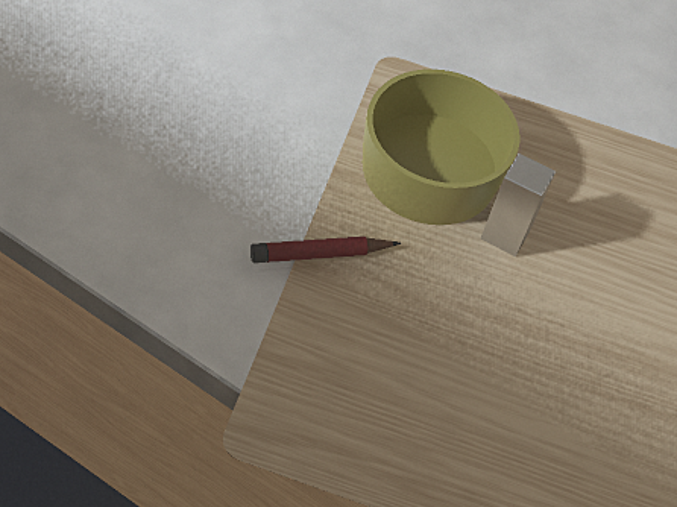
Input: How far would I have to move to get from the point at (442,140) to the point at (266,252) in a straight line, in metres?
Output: approx. 0.176 metres
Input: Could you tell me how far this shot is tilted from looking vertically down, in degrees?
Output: approx. 36°
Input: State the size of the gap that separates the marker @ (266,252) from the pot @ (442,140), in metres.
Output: approx. 0.026 metres
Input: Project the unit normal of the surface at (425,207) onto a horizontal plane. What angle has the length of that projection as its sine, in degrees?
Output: approx. 84°
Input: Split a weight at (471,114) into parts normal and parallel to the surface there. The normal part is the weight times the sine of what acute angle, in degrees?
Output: approx. 6°
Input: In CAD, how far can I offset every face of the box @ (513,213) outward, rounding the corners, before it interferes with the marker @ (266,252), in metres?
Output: approx. 0.061 metres
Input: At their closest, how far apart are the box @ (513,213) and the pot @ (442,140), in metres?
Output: approx. 0.004 metres
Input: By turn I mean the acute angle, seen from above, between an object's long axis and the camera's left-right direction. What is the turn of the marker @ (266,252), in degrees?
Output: approx. 11°
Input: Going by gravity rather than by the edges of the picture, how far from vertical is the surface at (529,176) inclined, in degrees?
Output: approx. 90°
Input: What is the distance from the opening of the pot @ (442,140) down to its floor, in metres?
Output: approx. 0.042 metres
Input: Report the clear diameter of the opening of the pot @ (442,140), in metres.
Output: approx. 0.103 metres
